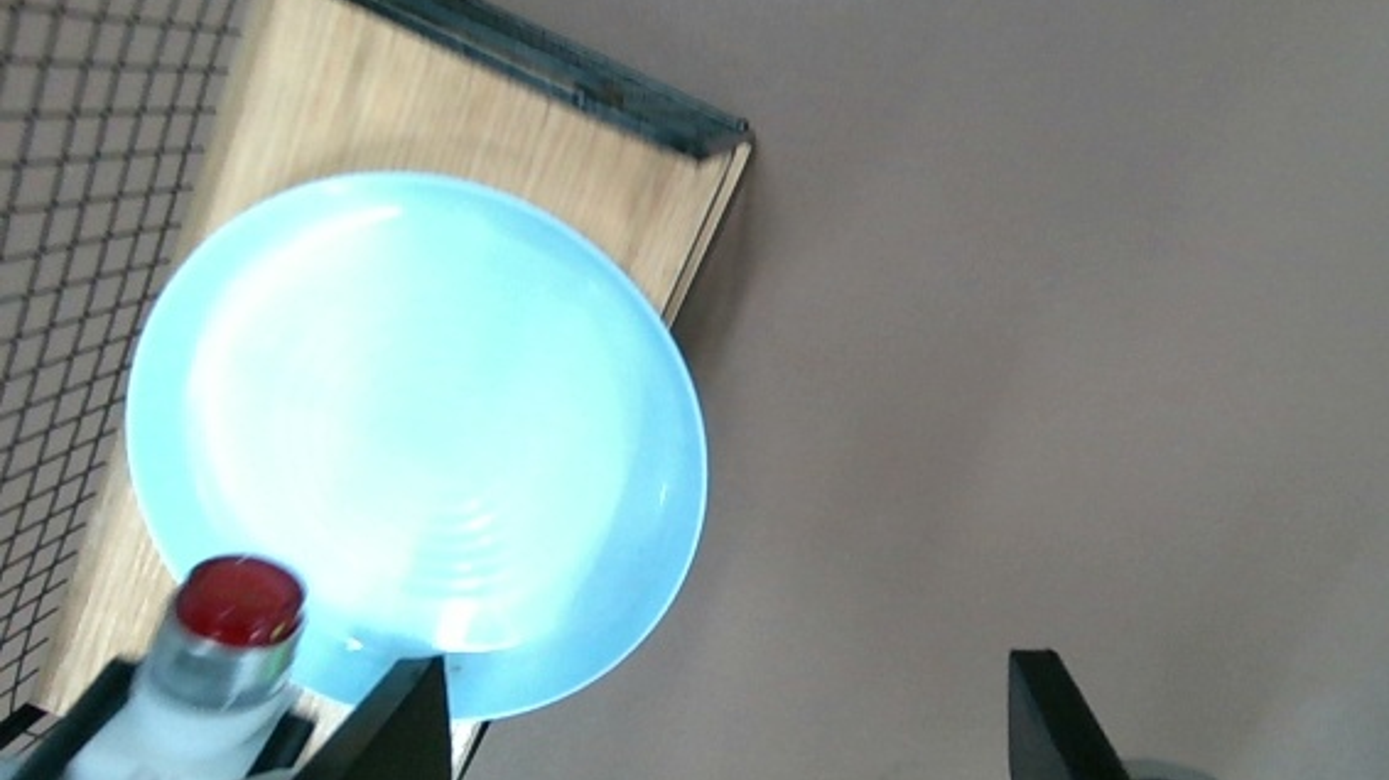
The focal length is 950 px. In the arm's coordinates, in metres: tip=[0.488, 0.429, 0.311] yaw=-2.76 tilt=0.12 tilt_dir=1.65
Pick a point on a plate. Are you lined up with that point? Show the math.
Plate: at (420, 396)
Where the gripper would land: (785, 297)
Gap right in the picture ≈ -0.112 m
Gap up in the picture ≈ 0.004 m
Picture right, in the arm's axes = (cos(yaw), sin(yaw)) = (cos(-2.76), sin(-2.76)) = (-0.928, -0.372)
Picture up, in the arm's axes = (-sin(yaw), cos(yaw)) = (0.372, -0.928)
Move = gap right × picture right + gap up × picture up = -0.112 × (-0.928, -0.372) + 0.004 × (0.372, -0.928) = (0.105, 0.038) m
New position = tip + move = (0.488, 0.429) + (0.105, 0.038) = (0.593, 0.467) m
Distance to move = √(0.105² + 0.038²) = 0.112 m
Lined up (within 0.02 m)? 0.112 ≥ 0.02, so no
